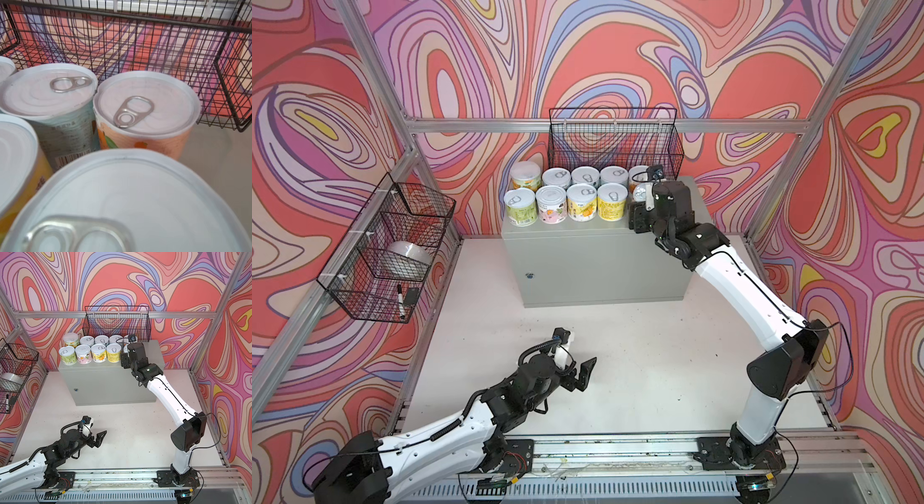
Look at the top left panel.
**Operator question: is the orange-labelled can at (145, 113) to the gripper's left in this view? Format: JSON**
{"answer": false}

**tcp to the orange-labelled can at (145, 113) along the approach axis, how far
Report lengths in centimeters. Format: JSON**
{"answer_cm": 3.9}

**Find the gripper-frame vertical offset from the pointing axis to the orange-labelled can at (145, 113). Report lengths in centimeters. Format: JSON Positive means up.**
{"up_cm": 5.4}

